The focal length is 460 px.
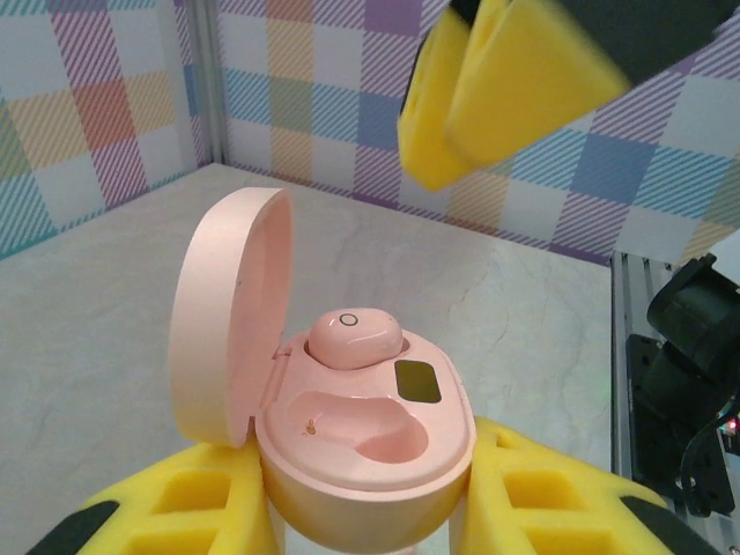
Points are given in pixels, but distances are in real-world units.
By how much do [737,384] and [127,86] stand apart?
0.83 metres

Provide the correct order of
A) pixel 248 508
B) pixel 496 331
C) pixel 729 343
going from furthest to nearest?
pixel 496 331
pixel 729 343
pixel 248 508

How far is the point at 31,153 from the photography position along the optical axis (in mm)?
588

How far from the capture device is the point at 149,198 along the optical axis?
2.373ft

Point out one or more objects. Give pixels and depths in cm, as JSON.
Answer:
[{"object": "pink charging case", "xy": [370, 428], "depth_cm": 8.0}]

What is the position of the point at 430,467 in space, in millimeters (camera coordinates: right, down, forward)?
(10, 28, 67)

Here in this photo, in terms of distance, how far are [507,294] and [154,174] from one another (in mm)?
619

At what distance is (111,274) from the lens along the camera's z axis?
55.0 cm

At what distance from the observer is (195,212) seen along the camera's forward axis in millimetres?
696

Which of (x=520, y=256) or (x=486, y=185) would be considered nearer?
(x=520, y=256)

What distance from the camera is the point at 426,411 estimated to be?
81mm

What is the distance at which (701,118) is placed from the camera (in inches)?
22.30

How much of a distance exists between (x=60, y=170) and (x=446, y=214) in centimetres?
58.7

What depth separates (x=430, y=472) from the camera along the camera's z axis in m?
0.07

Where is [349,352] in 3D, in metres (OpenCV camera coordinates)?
(-0.003, 0.015, 0.093)

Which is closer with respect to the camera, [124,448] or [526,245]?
[124,448]

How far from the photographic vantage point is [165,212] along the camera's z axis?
69.0 centimetres

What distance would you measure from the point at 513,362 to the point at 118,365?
39.4 cm
